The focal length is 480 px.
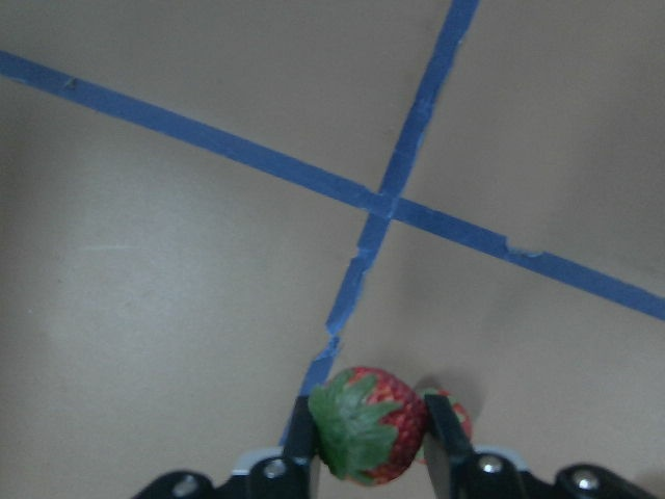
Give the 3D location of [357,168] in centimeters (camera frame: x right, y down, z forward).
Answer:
(1.0, -3.4, 20.1)

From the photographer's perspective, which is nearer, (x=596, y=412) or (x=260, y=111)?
(x=260, y=111)

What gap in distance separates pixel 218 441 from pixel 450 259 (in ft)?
0.454

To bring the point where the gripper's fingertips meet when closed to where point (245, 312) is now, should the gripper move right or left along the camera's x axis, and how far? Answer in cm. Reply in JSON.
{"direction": "left", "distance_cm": 5.1}

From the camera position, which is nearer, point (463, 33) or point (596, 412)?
point (463, 33)

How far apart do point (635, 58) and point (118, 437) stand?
10.99 inches

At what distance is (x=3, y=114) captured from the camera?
0.655 ft

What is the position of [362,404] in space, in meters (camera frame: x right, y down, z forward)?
(0.007, 0.040, 0.126)

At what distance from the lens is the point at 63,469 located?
9.29 inches

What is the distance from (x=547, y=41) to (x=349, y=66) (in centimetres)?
7.7

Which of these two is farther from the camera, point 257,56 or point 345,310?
point 345,310

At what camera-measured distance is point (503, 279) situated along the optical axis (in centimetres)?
20.9

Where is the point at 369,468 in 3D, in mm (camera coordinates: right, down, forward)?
(9, 55, 122)

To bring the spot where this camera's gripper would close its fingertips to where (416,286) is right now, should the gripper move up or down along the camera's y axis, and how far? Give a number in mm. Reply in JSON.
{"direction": "up", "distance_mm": 42}

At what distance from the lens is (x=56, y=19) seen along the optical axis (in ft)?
0.627

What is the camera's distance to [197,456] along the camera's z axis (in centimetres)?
23.2

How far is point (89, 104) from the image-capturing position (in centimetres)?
19.8

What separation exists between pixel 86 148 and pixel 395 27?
0.445 ft

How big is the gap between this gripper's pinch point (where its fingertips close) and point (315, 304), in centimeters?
6.7

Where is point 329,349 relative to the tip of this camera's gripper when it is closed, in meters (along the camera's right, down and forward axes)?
(-0.014, -0.013, 0.058)

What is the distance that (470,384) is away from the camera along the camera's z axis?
0.220m

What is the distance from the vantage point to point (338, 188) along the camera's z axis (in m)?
0.202

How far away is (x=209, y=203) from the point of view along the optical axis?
205mm

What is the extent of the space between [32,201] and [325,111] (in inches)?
5.18
